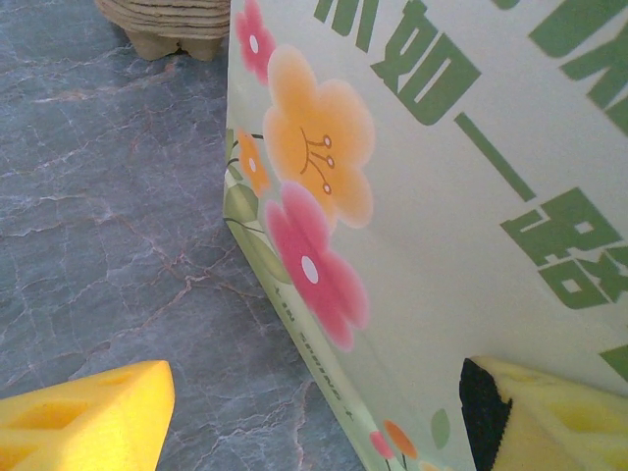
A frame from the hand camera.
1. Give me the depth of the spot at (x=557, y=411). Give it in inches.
Roughly 2.7 in.
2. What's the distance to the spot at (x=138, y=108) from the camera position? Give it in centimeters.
I'd estimate 28.1 cm.
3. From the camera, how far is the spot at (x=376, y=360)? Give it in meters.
Depth: 0.143 m.
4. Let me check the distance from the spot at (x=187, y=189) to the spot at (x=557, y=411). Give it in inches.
Looks like 9.4 in.
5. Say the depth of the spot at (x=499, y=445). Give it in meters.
Its depth is about 0.074 m.
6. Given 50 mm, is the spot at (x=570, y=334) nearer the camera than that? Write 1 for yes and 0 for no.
0
